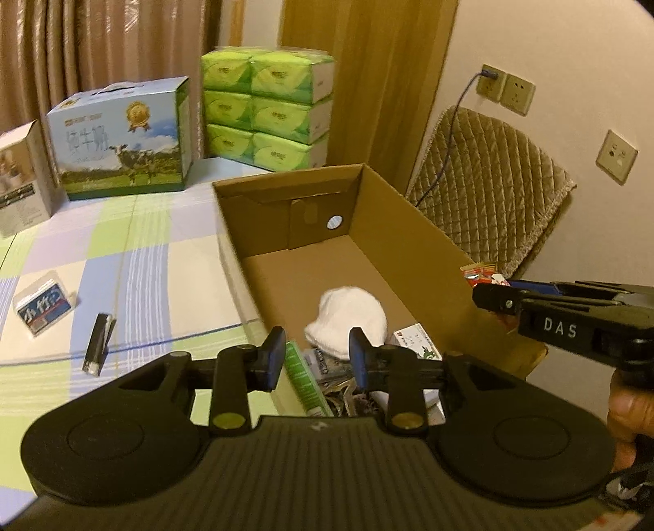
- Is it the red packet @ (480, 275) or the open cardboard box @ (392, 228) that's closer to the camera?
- It looks like the red packet is nearer.
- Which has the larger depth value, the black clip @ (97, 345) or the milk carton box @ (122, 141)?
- The milk carton box is more distant.
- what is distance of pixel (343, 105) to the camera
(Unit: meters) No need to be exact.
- 0.70 m from the camera.
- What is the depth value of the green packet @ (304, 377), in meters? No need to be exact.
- 0.25 m or so.
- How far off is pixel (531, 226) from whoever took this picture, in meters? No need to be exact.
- It's 0.56 m away.
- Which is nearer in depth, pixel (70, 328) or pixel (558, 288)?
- Going with pixel (558, 288).
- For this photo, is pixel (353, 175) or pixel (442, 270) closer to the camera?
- Pixel (442, 270) is in front.
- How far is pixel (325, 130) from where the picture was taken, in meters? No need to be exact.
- It's roughly 0.59 m from the lens.
